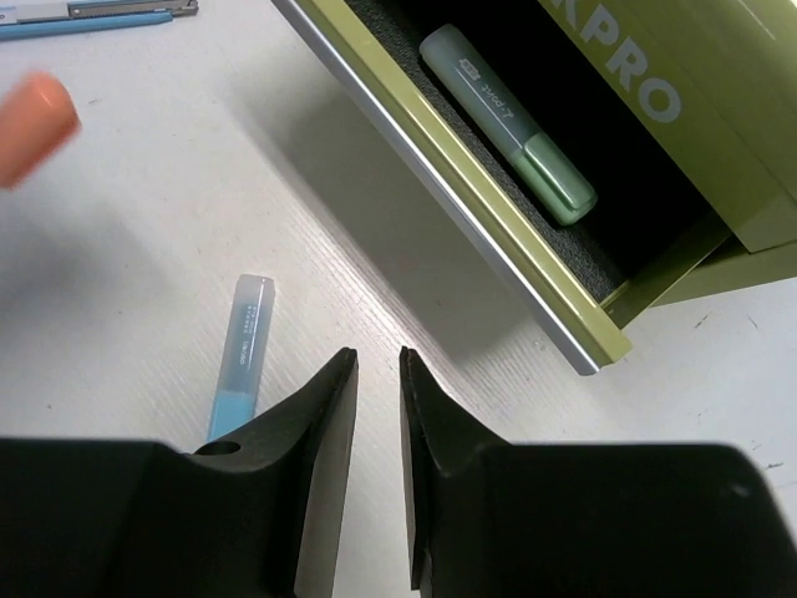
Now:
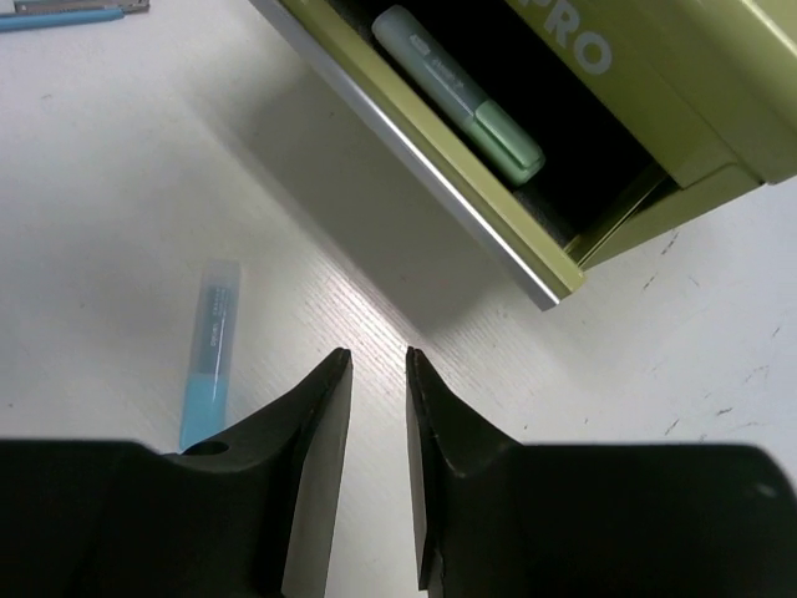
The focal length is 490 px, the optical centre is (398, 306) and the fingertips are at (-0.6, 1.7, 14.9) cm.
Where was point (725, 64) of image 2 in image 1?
out of view
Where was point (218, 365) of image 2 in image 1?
[246, 383]
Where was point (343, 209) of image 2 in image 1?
[380, 228]
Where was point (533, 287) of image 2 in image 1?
[561, 337]
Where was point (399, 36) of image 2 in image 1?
[447, 58]
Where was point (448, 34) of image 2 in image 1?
[502, 56]
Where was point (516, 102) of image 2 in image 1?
[570, 134]
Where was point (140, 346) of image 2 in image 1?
[172, 359]
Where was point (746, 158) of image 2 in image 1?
out of view
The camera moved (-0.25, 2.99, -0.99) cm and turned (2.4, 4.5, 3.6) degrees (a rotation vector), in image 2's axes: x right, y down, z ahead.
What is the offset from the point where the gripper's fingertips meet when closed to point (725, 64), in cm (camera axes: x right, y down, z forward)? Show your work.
In image 1: out of view, so can't triangulate
Depth ~ 16.1 cm
Right of the camera ~ 10.9 cm
Down from the camera ~ -8.1 cm
Offset = (right, down, depth) - fingertips = (10.9, -8.1, 16.1) - (-0.6, 1.7, 14.9) = (11.5, -9.8, 1.2) cm
Between the fingers? no
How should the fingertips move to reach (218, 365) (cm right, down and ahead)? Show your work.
In image 1: (246, 383)
Lens distortion: small
With the camera's turn undone = (246, 383) rotated by (-2.4, -4.5, -3.6) degrees = (207, 418)
Parallax in y = 418 - 365 = 53 px
Pixels from centre = 418 - 306 = 112 px
Depth = (focal length * move down - pixels from centre * move ahead) / parallax = (490 * 2.99 - 112 * (-0.99)) / 53 = (1465.1 - (-110.88)) / 53 = 1575.98 / 53 = 29.7 cm
Right of the camera ~ -11.1 cm
Down from the camera ~ 3.6 cm
Offset = (right, down, depth) - fingertips = (-11.1, 3.6, 29.7) - (-0.6, 1.7, 14.9) = (-10.5, 1.9, 14.8) cm
Between the fingers? no
